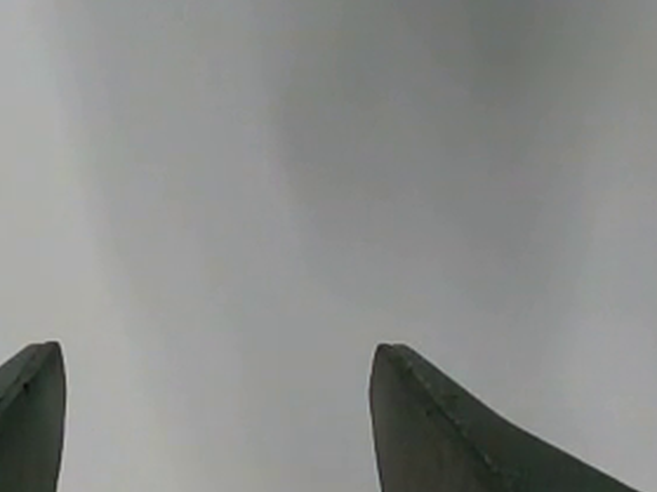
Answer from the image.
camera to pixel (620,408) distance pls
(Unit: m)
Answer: 0.22 metres.
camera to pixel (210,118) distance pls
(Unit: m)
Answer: 0.22 metres.
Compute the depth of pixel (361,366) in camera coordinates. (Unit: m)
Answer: 0.23 metres.
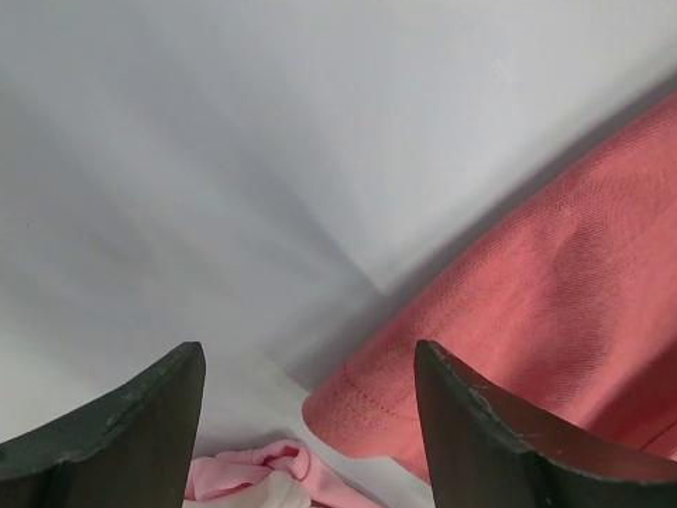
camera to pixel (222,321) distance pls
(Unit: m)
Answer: 0.17 metres.
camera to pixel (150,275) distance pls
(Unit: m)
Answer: 0.16 metres.
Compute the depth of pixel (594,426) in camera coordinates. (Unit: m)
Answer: 0.18 metres.
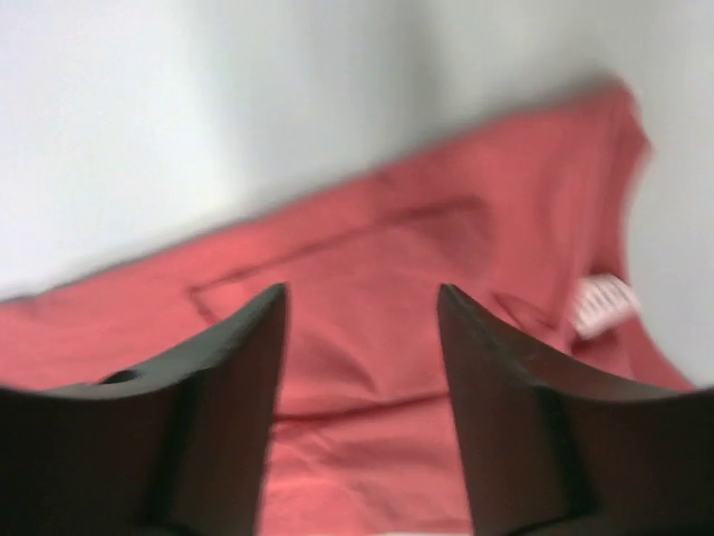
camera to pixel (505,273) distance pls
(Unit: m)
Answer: 0.23 metres.
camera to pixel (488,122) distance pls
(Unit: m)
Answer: 0.21 metres.
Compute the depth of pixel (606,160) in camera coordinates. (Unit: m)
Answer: 0.20 metres.
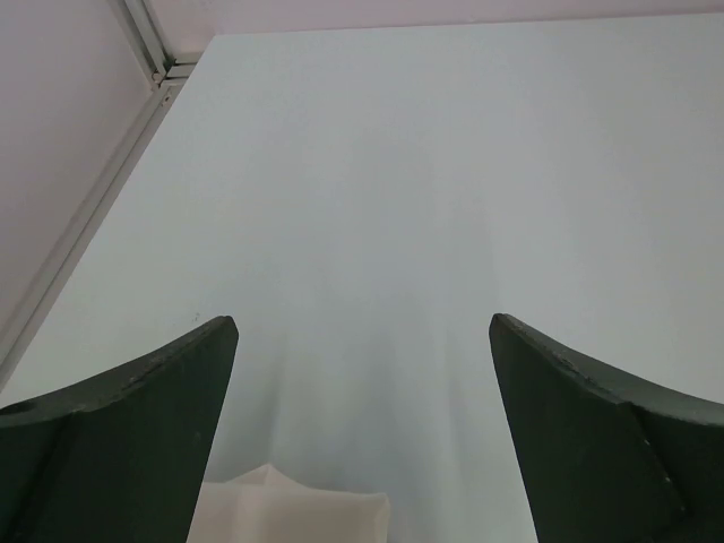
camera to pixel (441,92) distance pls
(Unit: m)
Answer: 0.40 metres.
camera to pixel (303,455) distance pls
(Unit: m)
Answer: 0.22 metres.
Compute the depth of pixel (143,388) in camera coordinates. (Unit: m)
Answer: 0.09 metres.
